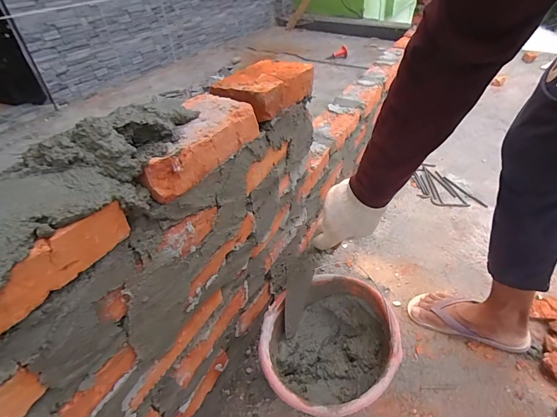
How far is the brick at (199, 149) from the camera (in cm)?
43.5
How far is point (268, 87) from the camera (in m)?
0.544
